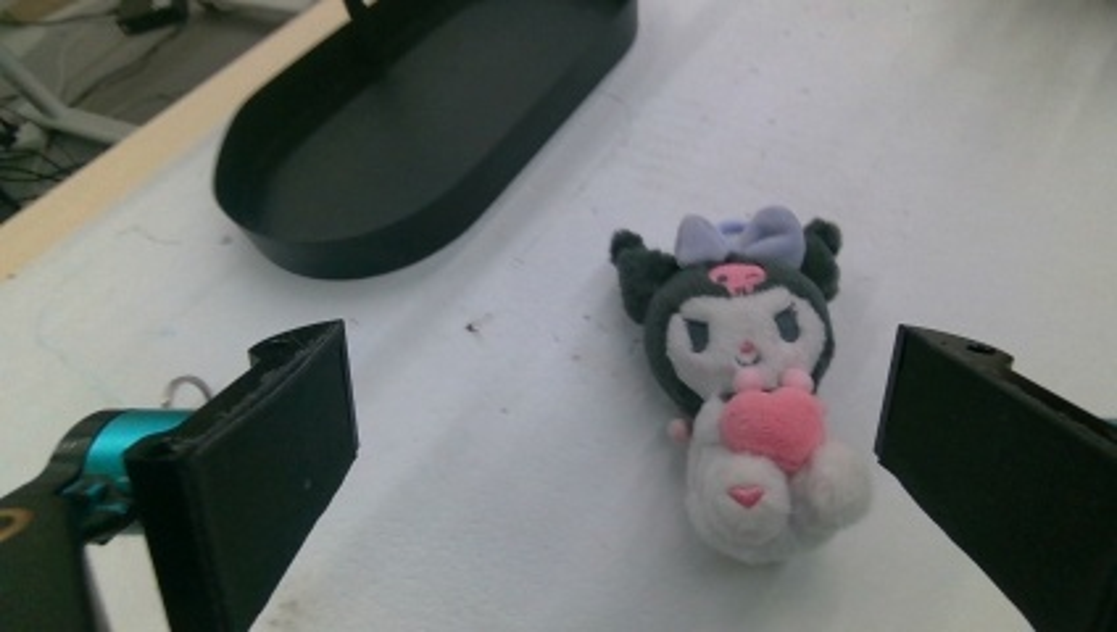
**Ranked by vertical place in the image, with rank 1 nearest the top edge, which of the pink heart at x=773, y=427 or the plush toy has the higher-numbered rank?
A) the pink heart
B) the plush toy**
A)

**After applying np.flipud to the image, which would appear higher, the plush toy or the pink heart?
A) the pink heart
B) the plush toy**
A)

